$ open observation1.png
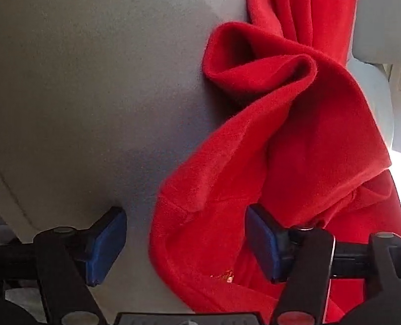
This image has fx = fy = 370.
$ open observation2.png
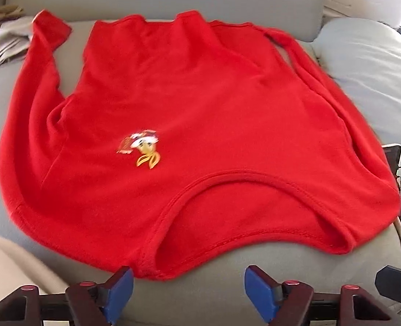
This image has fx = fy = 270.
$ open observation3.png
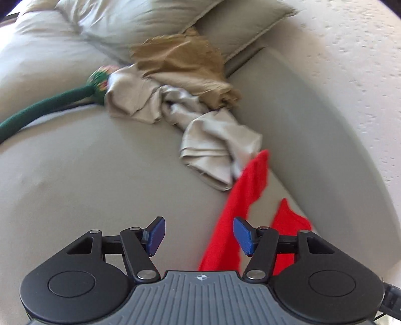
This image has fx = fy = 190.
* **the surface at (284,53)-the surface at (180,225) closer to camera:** surface at (180,225)
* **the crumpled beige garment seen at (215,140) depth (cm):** 32
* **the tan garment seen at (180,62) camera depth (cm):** 35
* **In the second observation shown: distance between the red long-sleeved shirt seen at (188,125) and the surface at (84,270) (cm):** 18
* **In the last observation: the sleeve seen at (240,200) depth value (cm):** 28
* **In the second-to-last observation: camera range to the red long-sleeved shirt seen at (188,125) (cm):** 29
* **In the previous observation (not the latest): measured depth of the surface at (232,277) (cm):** 19
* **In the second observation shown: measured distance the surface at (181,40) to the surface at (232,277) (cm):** 41
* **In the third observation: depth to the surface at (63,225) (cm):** 14
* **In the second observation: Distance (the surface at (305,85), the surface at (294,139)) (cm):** 16
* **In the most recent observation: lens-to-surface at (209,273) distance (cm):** 6
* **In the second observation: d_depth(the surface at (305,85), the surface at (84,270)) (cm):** 23
